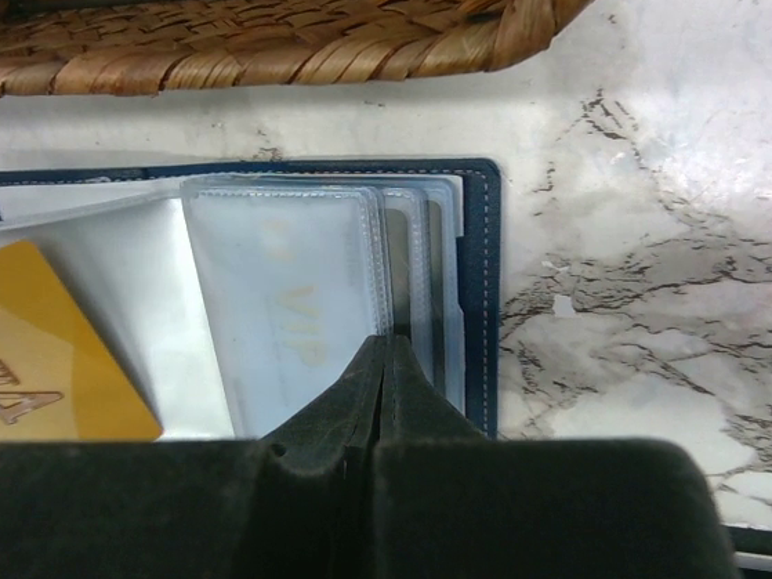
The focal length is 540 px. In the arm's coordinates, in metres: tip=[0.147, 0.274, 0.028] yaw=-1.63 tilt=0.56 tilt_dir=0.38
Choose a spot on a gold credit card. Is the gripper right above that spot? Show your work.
Gold credit card: at (43, 379)
Where the gripper would land: (404, 324)
Gap right in the picture ≈ -0.097 m
Gap up in the picture ≈ -0.010 m
Picture right, in the arm's axes = (cos(yaw), sin(yaw)) = (cos(-1.63), sin(-1.63)) = (-0.059, -0.998)
Picture up, in the arm's axes = (-sin(yaw), cos(yaw)) = (0.998, -0.059)
Move = gap right · picture right + gap up · picture up = -0.097 · (-0.059, -0.998) + (-0.010) · (0.998, -0.059) = (-0.004, 0.097) m
New position = tip + move = (0.147, 0.274) + (-0.004, 0.097) = (0.143, 0.371) m
Distance to move = √((-0.004)² + 0.097²) = 0.097 m
Lined up (within 0.02 m)? 0.097 ≥ 0.02, so no
